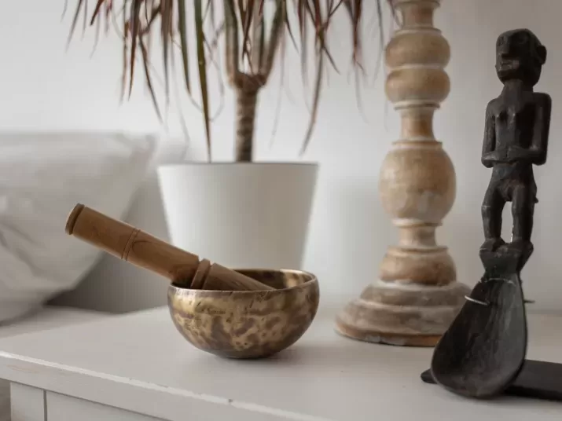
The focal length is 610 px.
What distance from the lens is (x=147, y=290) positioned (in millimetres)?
1159

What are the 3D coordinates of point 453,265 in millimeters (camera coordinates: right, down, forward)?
(185, 58, 655)

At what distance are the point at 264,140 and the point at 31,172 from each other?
375 millimetres

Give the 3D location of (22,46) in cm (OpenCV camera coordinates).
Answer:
(-58, -37, 138)

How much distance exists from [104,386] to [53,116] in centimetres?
96

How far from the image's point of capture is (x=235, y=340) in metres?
0.52

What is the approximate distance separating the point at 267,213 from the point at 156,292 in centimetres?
44

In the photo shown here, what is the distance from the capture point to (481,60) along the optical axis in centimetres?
82

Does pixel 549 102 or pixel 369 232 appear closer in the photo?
pixel 549 102

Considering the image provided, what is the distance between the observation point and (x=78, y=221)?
524mm

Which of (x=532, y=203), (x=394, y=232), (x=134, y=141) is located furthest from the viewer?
(x=134, y=141)

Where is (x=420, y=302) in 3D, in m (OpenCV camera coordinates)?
(0.14, 0.09, 0.62)

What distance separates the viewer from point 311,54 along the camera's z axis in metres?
0.97

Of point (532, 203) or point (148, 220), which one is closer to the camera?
point (532, 203)

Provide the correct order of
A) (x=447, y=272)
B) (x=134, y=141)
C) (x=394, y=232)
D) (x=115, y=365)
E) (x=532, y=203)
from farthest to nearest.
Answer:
1. (x=134, y=141)
2. (x=394, y=232)
3. (x=447, y=272)
4. (x=115, y=365)
5. (x=532, y=203)

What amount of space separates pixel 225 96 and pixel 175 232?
319mm

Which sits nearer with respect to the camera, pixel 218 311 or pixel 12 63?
pixel 218 311

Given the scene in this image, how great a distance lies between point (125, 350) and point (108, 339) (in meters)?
0.06

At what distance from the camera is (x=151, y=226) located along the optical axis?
115 centimetres

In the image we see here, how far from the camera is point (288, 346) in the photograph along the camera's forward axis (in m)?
0.55

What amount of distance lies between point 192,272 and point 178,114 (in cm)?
61

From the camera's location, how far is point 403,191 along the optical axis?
2.08ft

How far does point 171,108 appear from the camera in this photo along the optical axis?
1.13 metres
